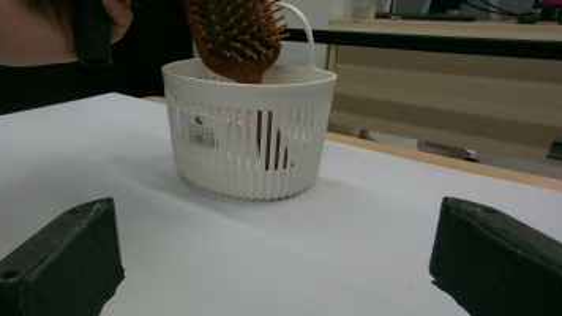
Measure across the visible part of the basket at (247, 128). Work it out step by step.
Physical size ≈ 16.7 cm
Opposite edges: (173, 159), (334, 74)
Size in the image = √((334 - 173)² + (159 - 74)²) = 182 px
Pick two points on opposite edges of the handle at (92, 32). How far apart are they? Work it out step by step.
Physical size ≈ 2.3 cm
Opposite edges: (74, 34), (109, 32)
Size in the image = √((109 - 74)² + (34 - 32)²) = 35 px
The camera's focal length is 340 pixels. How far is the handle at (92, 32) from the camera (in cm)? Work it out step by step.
Depth = focal length × physical size / size in the image = 340 × 2.3 / 35 = 22.3 cm
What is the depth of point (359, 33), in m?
1.050
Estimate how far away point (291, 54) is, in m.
1.495
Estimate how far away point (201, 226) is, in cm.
26.9
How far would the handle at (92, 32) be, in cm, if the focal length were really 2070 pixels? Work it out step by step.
Depth = focal length × physical size / size in the image = 2070 × 2.3 / 35 = 136.0 cm
